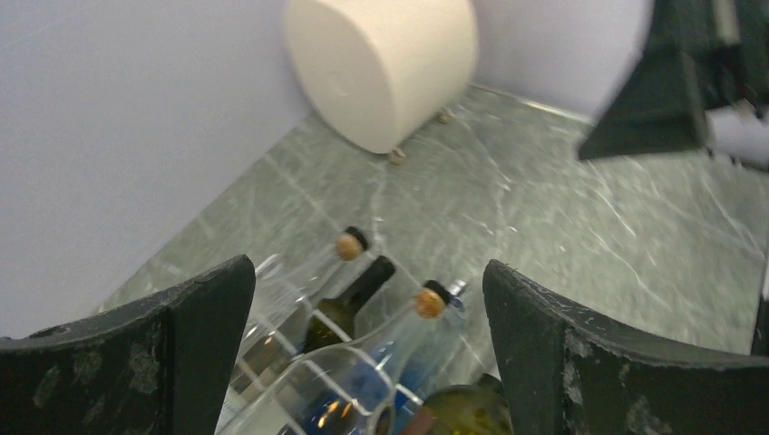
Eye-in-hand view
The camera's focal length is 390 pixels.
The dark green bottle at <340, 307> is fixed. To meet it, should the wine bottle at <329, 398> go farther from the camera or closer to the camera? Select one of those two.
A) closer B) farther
B
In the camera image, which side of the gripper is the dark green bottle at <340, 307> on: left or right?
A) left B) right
A
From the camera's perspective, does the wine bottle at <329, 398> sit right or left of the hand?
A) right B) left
B
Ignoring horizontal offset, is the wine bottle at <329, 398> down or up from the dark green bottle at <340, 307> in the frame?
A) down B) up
A
